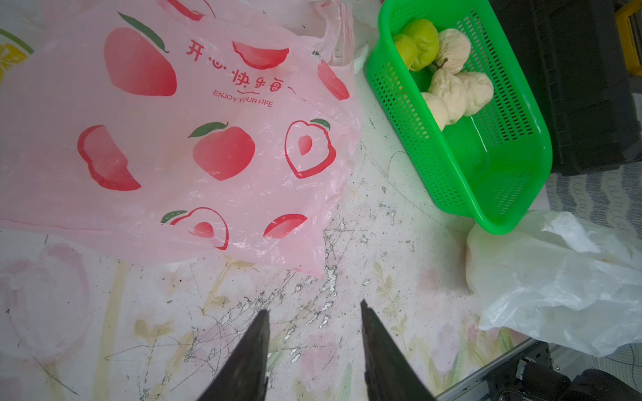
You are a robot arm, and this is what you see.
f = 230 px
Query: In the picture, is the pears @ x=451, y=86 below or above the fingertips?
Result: Above.
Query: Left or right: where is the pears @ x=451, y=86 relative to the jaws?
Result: Right.
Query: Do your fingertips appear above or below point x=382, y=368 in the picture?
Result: Above.
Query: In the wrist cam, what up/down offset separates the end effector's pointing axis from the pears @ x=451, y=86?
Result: Up 0.069 m.
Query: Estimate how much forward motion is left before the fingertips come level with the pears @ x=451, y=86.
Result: About 0.356 m.
